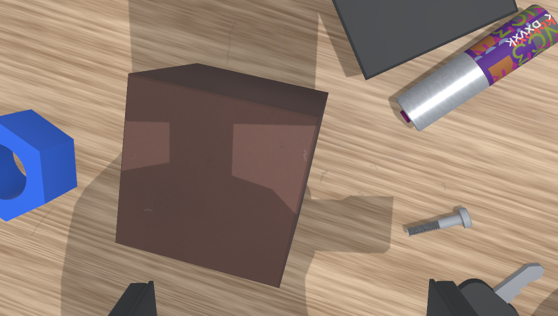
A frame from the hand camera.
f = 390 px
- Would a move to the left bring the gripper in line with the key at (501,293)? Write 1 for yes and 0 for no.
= 0
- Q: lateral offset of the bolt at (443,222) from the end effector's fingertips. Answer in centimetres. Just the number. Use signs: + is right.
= 5.9
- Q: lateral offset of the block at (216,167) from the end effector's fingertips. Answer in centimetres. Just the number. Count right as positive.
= -2.0
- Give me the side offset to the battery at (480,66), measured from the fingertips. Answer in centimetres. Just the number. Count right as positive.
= 6.0
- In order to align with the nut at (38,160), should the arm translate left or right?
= left
